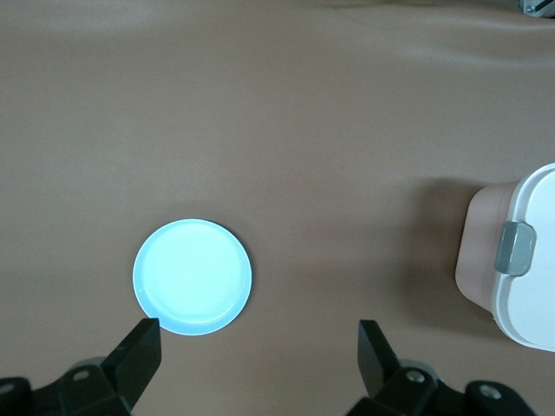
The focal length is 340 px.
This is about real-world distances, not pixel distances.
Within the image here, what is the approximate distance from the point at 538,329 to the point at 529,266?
3.13 inches

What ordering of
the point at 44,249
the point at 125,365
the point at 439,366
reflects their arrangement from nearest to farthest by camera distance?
the point at 125,365 → the point at 44,249 → the point at 439,366

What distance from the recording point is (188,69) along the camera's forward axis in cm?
53.4

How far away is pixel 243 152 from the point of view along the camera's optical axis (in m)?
0.543

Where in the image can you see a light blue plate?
(192, 276)

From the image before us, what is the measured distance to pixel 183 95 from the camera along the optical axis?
0.535 meters

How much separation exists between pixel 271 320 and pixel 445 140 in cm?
41.5

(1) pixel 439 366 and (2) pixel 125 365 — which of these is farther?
(1) pixel 439 366

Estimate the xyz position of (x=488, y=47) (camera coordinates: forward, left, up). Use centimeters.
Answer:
(55.3, -34.6, 27.3)

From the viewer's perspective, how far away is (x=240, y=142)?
54.2 cm

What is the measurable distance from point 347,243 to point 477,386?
46.0 cm

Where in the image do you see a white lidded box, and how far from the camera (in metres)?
[521,260], 0.407 metres

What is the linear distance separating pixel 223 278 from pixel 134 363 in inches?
16.72

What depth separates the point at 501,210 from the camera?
45.3cm

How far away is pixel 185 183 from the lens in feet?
1.775

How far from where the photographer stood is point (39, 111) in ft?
1.728

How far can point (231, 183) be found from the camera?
21.43 inches

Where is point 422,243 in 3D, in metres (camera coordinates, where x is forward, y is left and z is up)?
(0.562, -0.239, -0.053)
